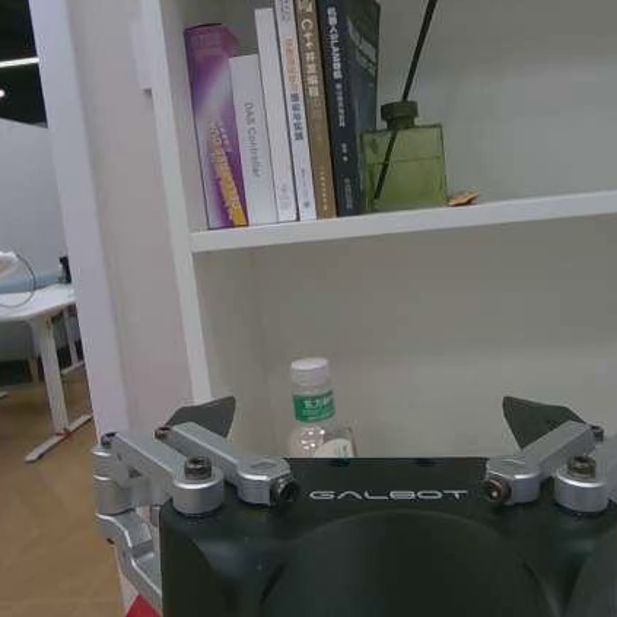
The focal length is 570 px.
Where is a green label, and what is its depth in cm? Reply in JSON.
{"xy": [311, 407], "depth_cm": 57.1}
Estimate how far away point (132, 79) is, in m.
0.77
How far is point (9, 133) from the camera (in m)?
4.97
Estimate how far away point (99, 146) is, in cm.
78.9
